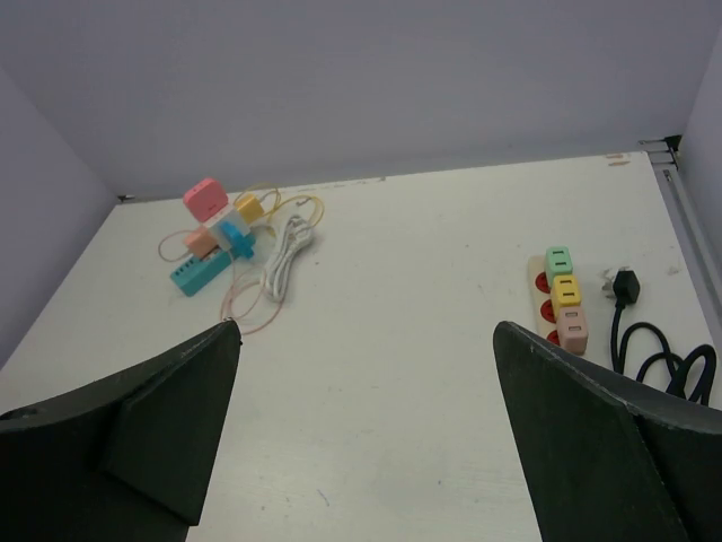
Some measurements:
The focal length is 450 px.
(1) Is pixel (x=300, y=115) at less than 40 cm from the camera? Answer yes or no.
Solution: no
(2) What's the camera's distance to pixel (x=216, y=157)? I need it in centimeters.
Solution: About 92.2 cm from the camera.
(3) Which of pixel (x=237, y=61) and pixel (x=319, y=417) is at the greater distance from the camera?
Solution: I think pixel (x=237, y=61).
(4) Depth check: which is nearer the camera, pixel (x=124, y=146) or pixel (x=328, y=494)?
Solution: Pixel (x=328, y=494) is nearer the lens.
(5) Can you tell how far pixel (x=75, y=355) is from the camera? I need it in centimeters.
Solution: 76.2 cm from the camera.
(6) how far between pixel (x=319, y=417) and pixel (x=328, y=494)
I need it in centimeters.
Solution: I'd say 9.5 cm.
